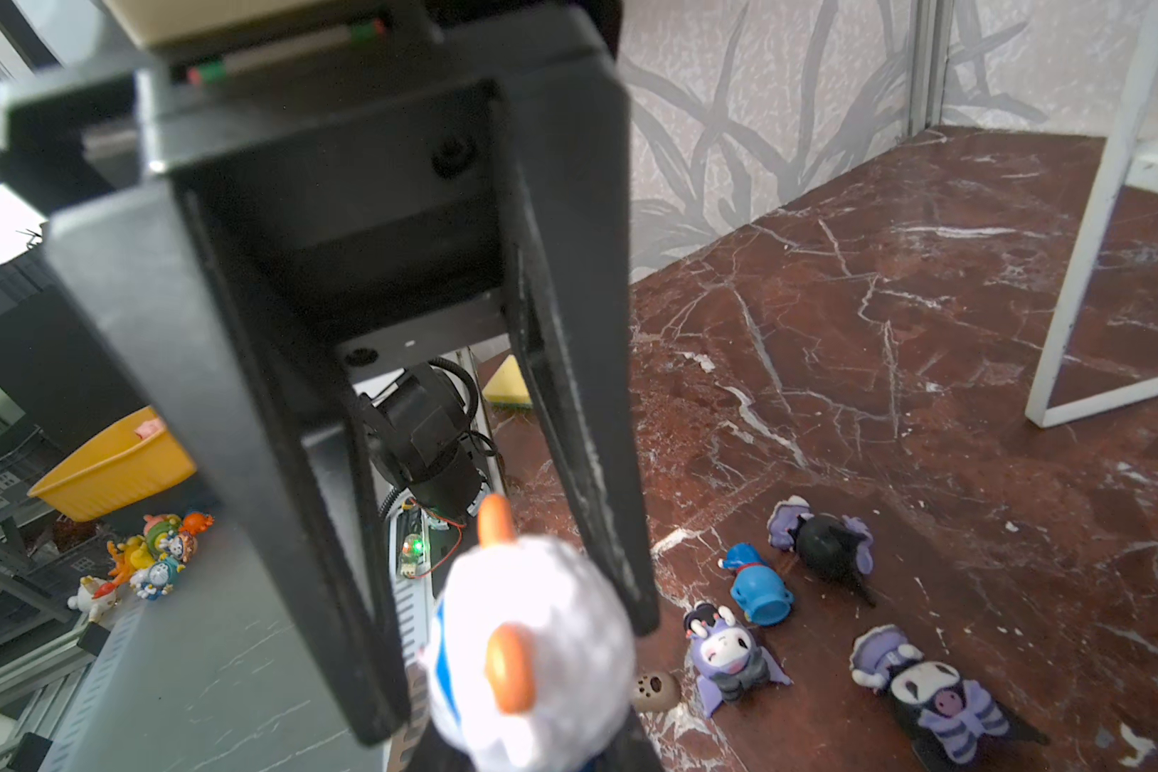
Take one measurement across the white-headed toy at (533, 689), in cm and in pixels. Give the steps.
Real size ≈ 2.7 cm
Opposite edges: (430, 639), (618, 731)
Size in the image = √((618 - 430)² + (731 - 639)²) = 209 px
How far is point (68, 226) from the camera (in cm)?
6.0
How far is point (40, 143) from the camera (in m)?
0.073
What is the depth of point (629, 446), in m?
0.071
